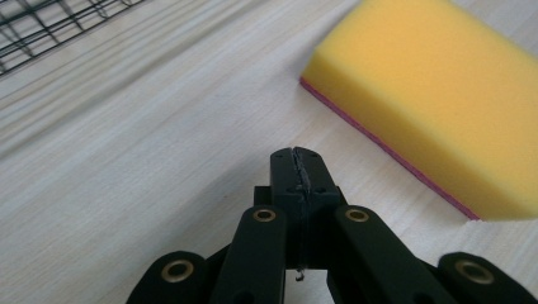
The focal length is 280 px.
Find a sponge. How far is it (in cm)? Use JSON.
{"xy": [420, 76], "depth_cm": 12.1}
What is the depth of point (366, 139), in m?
0.142
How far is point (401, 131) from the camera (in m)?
0.122
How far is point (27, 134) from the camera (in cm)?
12.5
